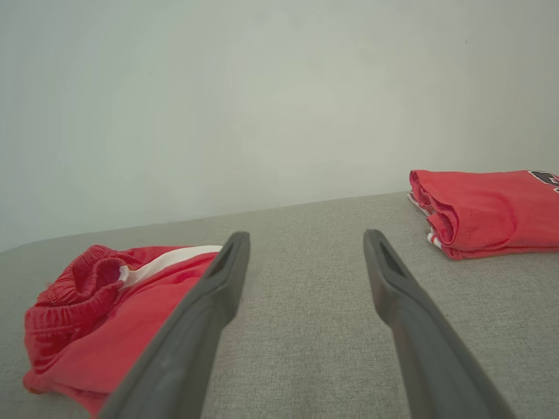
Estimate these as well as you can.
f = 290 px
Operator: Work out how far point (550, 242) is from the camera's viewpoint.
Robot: 234 mm
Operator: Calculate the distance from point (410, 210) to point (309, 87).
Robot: 325 mm
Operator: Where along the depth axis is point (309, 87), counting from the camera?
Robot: 566 mm
